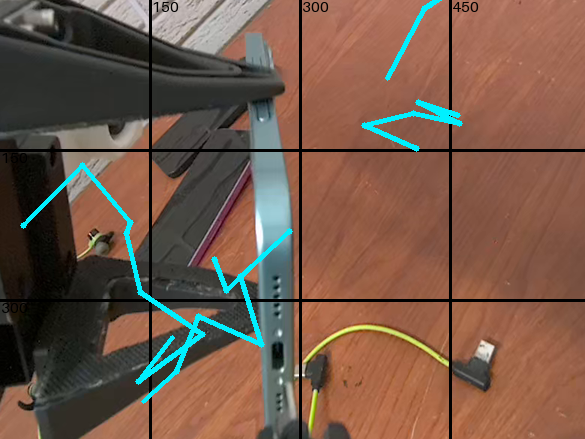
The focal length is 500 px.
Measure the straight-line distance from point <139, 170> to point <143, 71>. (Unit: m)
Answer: 0.417 meters
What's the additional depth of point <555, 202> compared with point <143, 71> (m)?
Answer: 0.153 meters
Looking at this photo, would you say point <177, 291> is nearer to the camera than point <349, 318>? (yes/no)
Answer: yes
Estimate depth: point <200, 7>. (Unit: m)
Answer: 0.637 meters
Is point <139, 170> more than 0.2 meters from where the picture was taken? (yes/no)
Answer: yes
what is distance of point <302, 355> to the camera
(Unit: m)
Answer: 0.308 meters
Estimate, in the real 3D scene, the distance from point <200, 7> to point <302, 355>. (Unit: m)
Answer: 0.484 meters
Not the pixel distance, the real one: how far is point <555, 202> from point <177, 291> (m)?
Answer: 0.215 meters
